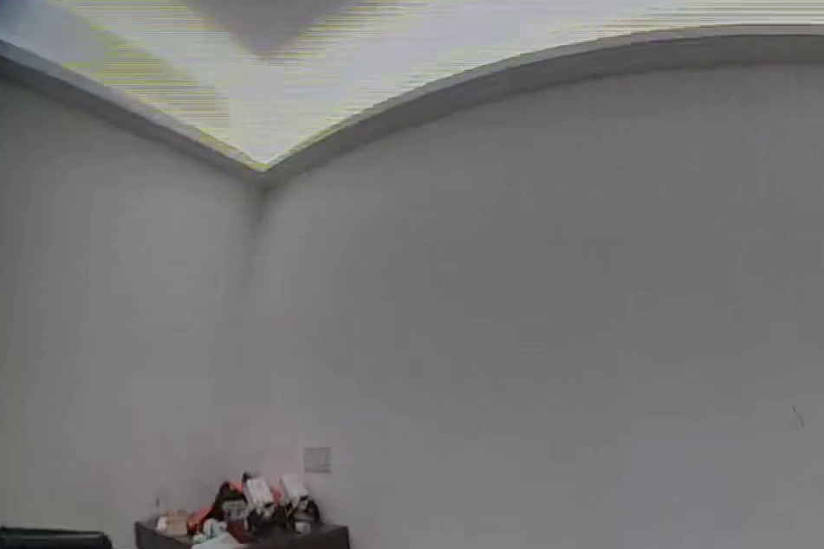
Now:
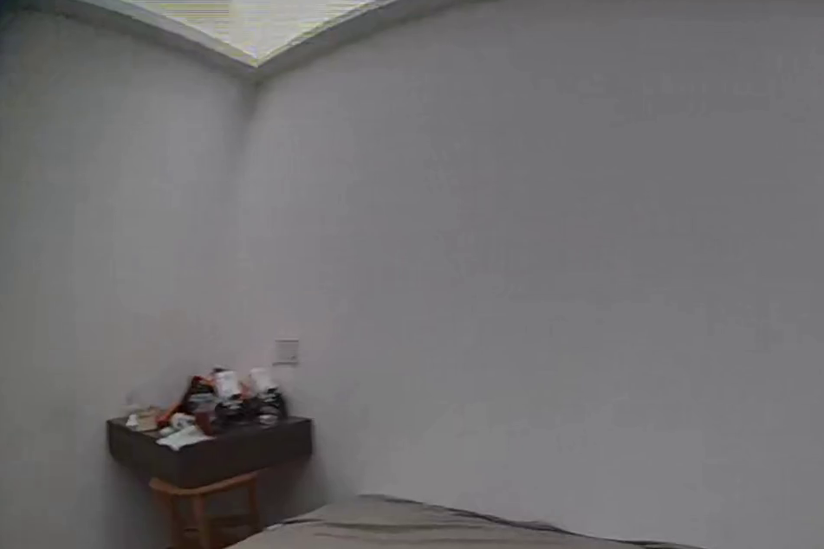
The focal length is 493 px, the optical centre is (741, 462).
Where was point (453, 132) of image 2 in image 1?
[470, 235]
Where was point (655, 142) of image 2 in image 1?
[673, 234]
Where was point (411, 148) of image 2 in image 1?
[429, 253]
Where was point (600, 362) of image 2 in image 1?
[642, 457]
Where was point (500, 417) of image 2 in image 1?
[544, 520]
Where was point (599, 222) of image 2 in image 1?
[627, 317]
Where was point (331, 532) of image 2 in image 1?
out of view
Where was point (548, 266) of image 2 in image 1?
[580, 365]
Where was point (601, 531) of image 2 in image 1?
out of view
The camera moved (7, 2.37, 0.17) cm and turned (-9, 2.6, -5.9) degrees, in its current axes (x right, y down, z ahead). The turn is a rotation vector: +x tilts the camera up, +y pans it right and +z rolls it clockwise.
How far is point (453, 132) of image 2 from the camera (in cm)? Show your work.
In image 1: (470, 235)
Lens distortion: too large to triangulate
Depth ≈ 119.8 cm
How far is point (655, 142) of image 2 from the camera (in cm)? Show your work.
In image 1: (673, 234)
Lens distortion: too large to triangulate
Depth ≈ 121.6 cm
